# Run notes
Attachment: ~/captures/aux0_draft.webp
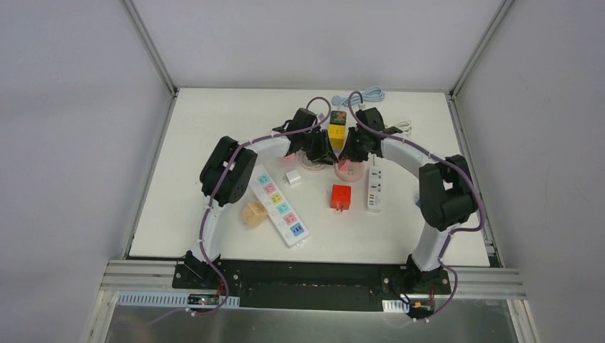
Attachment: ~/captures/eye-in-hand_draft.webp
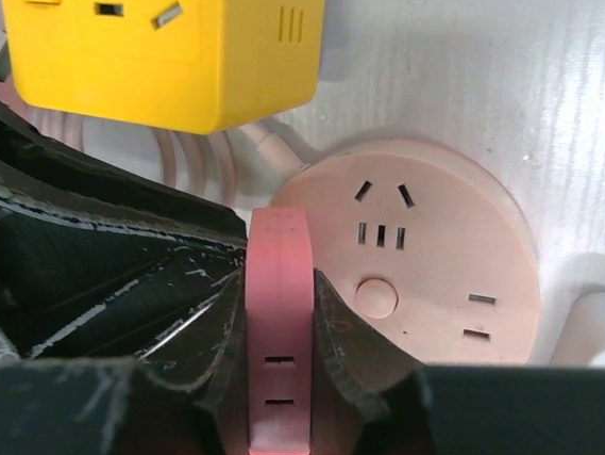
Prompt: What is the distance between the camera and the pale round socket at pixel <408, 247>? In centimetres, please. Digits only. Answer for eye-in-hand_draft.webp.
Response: 15.5

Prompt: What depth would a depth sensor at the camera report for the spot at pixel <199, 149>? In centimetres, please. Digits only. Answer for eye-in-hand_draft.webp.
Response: 19.7

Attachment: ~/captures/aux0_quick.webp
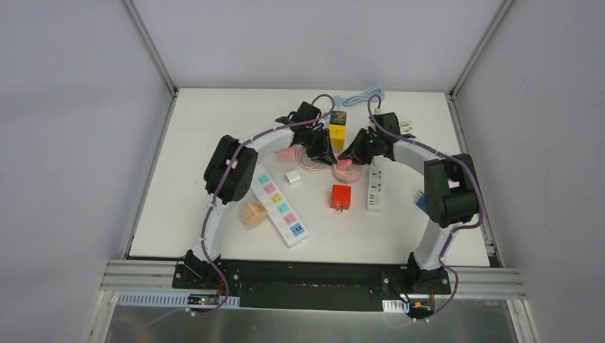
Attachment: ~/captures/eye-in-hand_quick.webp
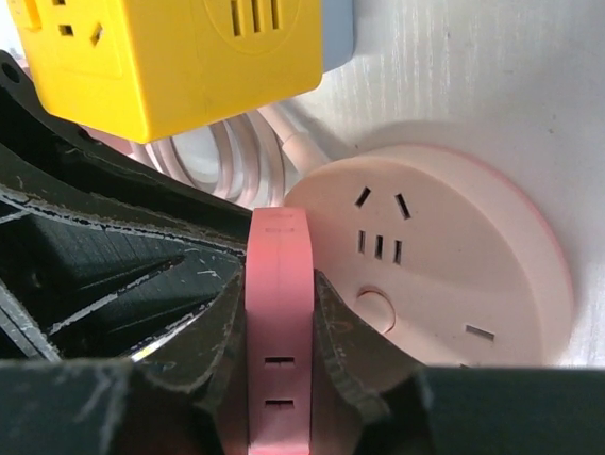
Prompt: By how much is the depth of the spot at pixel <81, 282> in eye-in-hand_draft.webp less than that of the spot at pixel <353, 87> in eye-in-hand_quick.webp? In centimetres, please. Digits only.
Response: 2.8

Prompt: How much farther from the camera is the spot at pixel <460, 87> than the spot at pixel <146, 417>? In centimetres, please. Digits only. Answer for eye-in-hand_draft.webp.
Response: 12.3

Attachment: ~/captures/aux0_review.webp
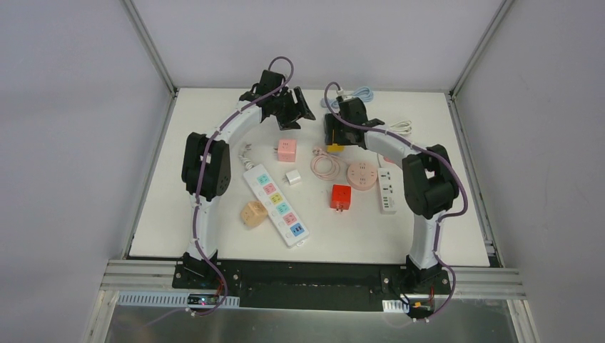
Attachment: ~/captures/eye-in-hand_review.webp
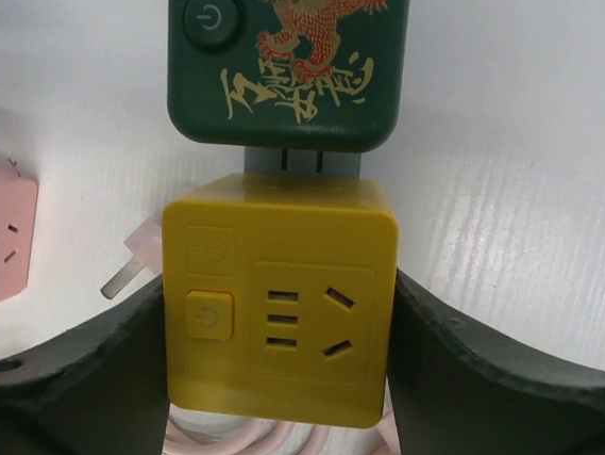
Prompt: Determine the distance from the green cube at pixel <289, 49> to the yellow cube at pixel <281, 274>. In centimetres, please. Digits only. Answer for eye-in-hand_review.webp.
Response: 5.1

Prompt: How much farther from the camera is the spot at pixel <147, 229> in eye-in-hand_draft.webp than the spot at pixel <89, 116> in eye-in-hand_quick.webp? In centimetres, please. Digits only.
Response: 2.6

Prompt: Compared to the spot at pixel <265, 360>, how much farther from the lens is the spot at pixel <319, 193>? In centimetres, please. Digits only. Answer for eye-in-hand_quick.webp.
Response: 4.1

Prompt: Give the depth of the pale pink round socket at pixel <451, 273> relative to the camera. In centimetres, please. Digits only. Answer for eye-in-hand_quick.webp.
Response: 13.1

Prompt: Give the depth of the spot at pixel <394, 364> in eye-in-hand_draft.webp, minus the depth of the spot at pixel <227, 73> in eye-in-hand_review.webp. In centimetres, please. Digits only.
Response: -3.4

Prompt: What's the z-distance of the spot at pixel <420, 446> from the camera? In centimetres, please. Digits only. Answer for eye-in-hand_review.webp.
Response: 10.5

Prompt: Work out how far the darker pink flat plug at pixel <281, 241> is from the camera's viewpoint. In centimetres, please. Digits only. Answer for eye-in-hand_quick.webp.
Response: 12.4

